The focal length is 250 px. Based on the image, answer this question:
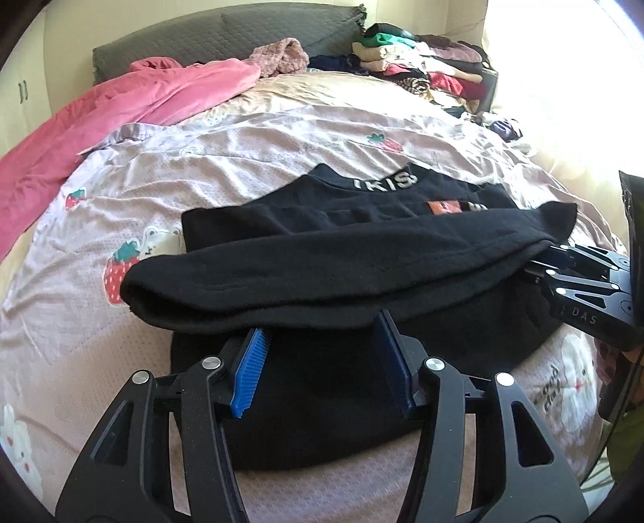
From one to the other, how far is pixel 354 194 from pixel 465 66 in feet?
6.12

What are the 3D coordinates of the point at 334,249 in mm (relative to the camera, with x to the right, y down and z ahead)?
(7, -4, 137)

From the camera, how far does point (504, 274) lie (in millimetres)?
147

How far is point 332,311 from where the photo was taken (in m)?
0.12

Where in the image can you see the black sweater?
[362,258]

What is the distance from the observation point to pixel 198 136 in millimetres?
344

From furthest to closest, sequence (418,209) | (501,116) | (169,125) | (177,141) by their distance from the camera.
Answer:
1. (501,116)
2. (169,125)
3. (177,141)
4. (418,209)

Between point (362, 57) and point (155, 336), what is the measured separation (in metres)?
1.95

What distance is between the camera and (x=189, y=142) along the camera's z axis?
1.094 feet

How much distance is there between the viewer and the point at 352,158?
33.0 centimetres

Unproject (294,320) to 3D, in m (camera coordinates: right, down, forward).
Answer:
(-0.013, 0.030, 0.114)

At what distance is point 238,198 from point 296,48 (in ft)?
5.02

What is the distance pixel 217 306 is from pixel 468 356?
153mm

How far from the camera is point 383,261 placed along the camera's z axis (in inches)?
5.41

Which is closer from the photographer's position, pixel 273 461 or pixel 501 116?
pixel 273 461

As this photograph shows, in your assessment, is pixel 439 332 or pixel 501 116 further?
pixel 501 116

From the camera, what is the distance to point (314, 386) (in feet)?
0.39

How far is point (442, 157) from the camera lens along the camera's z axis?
353mm
